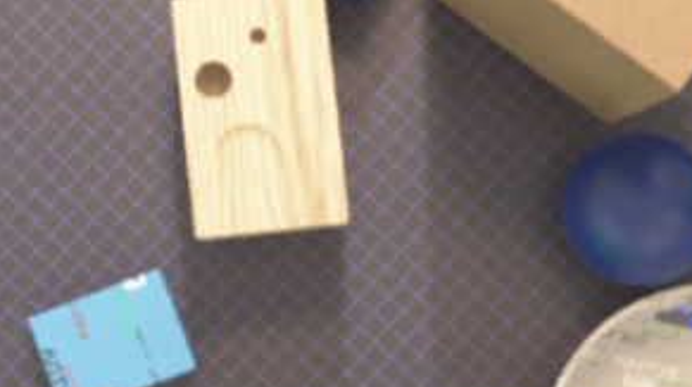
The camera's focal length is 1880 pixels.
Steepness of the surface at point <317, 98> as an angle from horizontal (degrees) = 0
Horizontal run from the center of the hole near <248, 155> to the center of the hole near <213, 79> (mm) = 36
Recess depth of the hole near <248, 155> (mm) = 3
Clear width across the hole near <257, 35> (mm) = 8
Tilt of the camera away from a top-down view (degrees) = 3
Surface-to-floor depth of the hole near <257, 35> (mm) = 9
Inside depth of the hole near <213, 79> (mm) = 19
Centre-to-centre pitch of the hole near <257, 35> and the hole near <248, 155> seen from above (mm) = 51
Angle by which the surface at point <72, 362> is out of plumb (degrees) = 90
